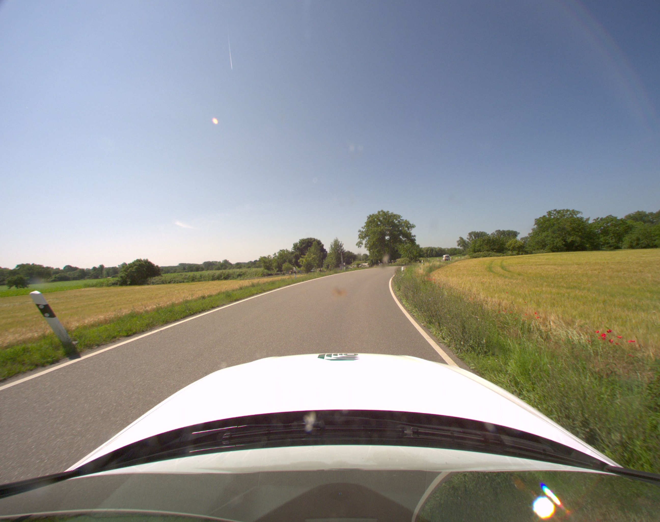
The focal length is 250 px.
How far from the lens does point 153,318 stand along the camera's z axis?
6.20m

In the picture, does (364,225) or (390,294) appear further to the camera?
(364,225)

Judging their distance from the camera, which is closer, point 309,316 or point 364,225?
point 309,316

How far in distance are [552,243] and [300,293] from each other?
290 ft

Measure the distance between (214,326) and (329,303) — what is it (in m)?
3.94

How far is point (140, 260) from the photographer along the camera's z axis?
235ft

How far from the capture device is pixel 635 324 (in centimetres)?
588

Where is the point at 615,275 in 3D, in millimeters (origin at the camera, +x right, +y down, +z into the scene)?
(18685, 1040, 16420)

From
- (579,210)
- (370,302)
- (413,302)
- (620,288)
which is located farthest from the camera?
(579,210)

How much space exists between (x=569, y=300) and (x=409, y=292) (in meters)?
6.40

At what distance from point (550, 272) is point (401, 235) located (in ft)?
107

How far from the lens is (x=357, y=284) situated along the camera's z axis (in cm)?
1554

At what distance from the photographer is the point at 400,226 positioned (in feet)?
166

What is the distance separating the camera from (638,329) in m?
5.42

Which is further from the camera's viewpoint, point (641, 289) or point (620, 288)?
point (620, 288)

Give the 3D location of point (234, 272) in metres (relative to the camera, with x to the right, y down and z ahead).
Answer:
(-27.17, 3.46, 66.86)

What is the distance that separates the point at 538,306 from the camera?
8407 millimetres

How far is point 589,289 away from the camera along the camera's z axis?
37.0 feet

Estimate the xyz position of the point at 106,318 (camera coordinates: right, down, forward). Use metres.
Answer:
(-9.62, 2.46, 10.40)

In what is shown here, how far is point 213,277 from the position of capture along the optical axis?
64330 millimetres

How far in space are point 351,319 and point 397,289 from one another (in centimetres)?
586

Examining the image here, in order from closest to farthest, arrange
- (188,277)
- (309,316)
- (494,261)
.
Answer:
(309,316) < (494,261) < (188,277)

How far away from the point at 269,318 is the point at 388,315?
319 cm
